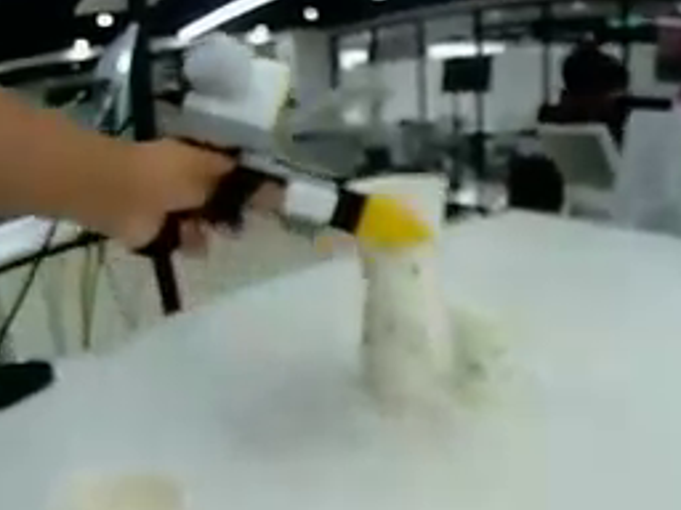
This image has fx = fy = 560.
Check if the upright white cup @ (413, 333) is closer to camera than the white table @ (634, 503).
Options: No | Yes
No
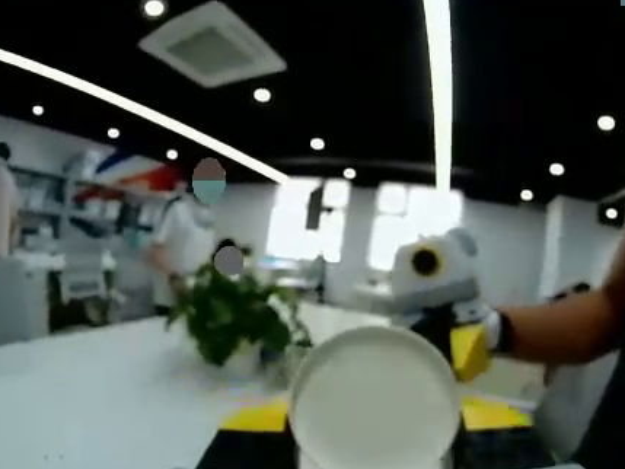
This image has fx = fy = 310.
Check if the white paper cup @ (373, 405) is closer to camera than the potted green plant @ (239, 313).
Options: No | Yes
Yes
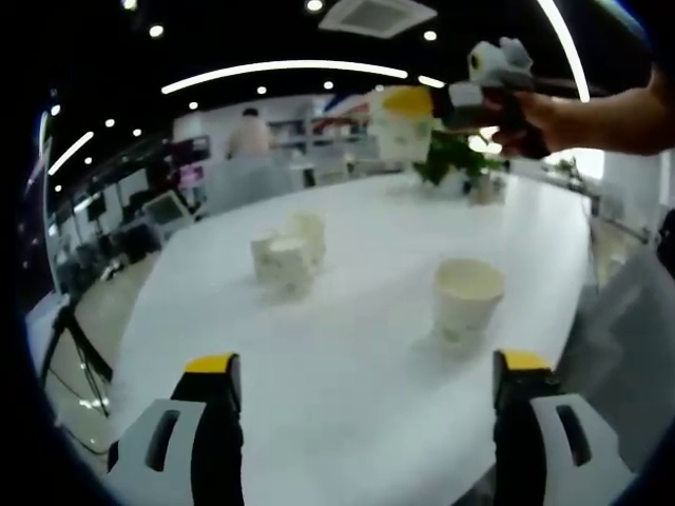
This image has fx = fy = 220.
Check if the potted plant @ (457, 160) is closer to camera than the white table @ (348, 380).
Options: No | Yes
No
